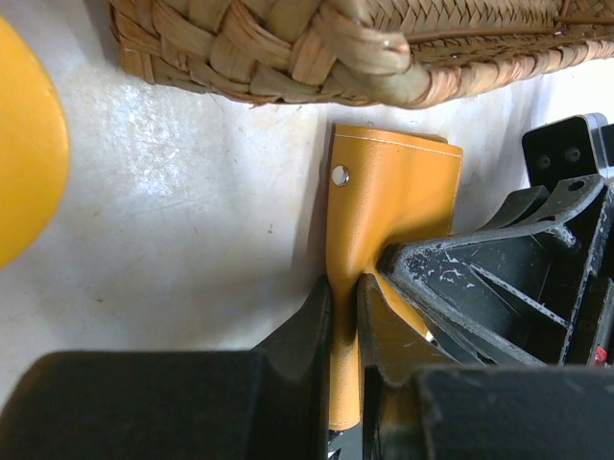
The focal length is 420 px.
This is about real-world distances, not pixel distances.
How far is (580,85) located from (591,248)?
192 mm

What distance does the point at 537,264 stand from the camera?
0.181 metres

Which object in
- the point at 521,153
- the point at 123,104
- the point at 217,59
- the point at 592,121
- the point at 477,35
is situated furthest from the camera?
the point at 521,153

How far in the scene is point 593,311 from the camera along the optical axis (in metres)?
0.160

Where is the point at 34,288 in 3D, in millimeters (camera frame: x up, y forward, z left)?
(-12, 89, 55)

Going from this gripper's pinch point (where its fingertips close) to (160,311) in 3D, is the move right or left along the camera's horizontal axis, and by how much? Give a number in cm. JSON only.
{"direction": "left", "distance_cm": 5.2}

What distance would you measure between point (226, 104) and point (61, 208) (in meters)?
0.044

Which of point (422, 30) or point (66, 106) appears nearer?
point (66, 106)

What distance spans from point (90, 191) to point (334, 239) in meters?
0.075

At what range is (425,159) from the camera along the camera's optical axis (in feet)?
0.522

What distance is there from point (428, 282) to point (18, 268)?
0.125m

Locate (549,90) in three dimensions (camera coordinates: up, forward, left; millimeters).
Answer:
(92, 258, -160)

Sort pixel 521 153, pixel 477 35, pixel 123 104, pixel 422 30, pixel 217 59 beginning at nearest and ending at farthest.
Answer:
pixel 217 59 → pixel 123 104 → pixel 422 30 → pixel 477 35 → pixel 521 153

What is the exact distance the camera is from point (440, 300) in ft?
0.511

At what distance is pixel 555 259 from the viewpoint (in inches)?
7.23

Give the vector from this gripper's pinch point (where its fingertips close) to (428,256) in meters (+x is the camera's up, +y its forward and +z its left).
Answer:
(0.009, 0.009, -0.032)

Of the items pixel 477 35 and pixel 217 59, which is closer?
pixel 217 59

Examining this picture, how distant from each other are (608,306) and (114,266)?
182mm

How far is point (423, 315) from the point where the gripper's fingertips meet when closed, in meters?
0.043

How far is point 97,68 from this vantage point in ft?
0.280

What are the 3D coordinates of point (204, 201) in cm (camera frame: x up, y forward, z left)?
(0.7, 11.0, 2.6)

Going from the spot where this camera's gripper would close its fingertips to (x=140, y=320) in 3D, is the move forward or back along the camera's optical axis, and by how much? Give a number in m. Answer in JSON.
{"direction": "back", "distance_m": 0.041}

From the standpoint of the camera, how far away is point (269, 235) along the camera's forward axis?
129 mm

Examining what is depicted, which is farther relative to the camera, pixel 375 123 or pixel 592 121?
pixel 592 121

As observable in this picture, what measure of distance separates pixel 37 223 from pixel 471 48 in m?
0.164

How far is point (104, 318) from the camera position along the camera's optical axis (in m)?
0.101

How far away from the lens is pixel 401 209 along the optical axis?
15.7cm
